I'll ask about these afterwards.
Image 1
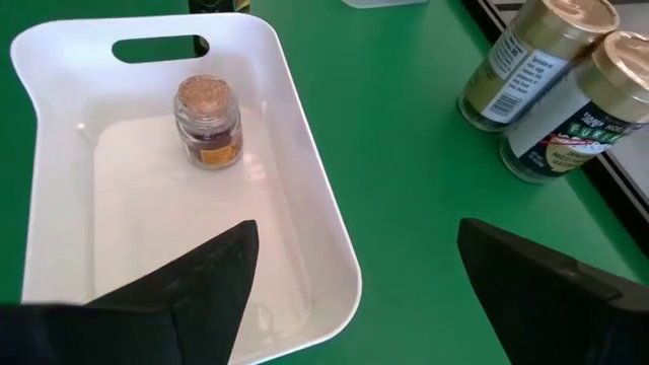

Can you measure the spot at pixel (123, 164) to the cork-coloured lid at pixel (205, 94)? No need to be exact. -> 3 inches
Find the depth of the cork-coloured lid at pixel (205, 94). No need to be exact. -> 8 inches
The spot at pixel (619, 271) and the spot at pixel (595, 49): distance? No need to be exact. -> 7 inches
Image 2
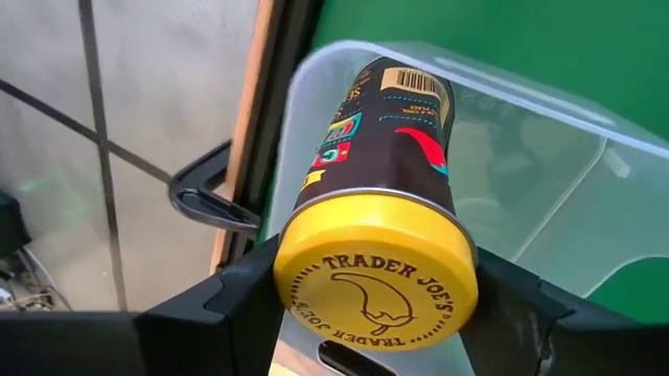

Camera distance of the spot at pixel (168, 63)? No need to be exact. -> 49 inches
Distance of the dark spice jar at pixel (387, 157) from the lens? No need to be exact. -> 3 inches
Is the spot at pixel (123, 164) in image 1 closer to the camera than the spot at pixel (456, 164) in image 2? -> no
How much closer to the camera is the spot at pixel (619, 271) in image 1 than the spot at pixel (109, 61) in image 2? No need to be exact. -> 43 inches
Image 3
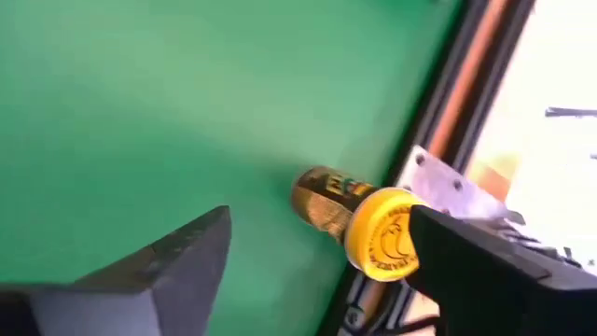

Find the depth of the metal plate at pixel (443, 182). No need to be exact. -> 10 inches
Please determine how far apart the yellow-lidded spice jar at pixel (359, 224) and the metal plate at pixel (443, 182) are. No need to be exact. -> 5 inches
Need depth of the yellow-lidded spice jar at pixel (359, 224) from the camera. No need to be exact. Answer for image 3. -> 6 inches
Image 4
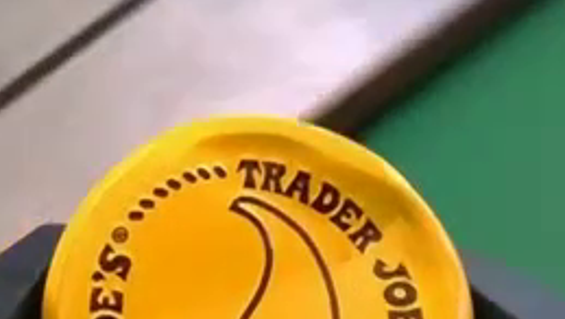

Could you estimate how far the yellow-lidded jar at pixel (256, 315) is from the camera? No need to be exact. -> 3 inches
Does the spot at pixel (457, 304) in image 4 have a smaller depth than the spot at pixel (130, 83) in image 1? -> yes
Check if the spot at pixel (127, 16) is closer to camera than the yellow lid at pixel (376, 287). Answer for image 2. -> no
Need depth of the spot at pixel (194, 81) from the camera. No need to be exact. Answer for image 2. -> 49 inches
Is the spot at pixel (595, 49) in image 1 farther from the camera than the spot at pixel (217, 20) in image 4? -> no
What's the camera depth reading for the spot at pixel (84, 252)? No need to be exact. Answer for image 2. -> 89 inches
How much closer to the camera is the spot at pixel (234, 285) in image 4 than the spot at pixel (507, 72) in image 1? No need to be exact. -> 7 inches
